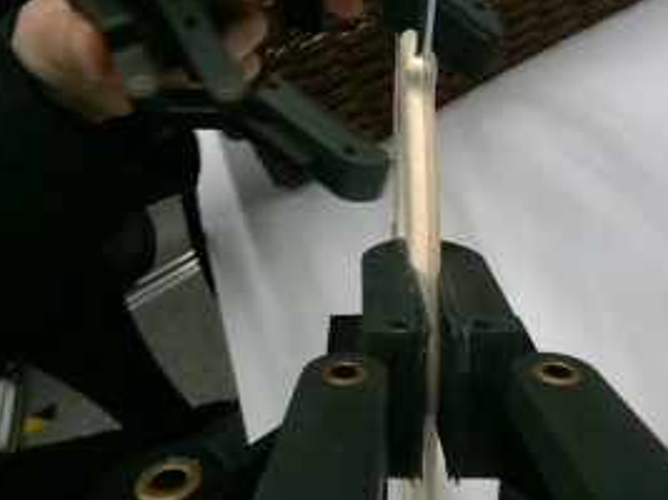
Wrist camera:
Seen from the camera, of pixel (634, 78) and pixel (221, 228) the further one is pixel (221, 228).
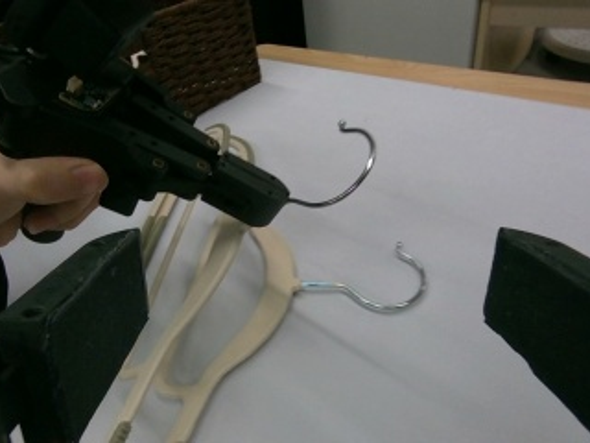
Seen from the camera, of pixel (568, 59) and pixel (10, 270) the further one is pixel (568, 59).
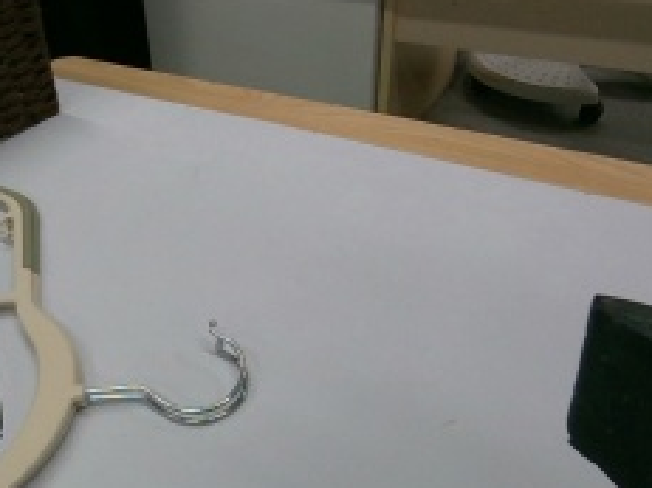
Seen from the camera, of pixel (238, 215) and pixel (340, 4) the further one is pixel (340, 4).
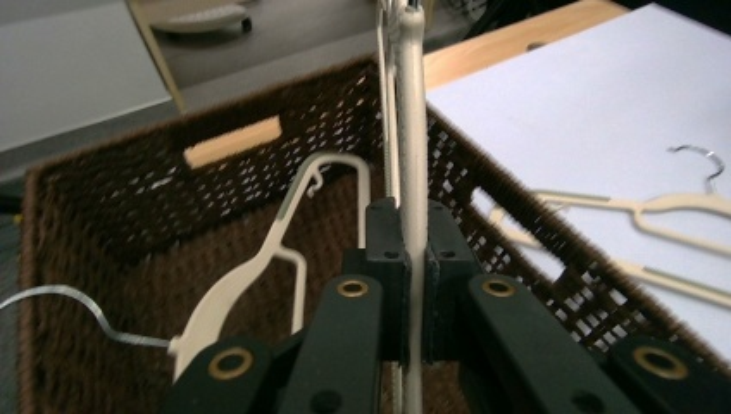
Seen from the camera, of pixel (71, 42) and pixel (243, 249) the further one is pixel (71, 42).
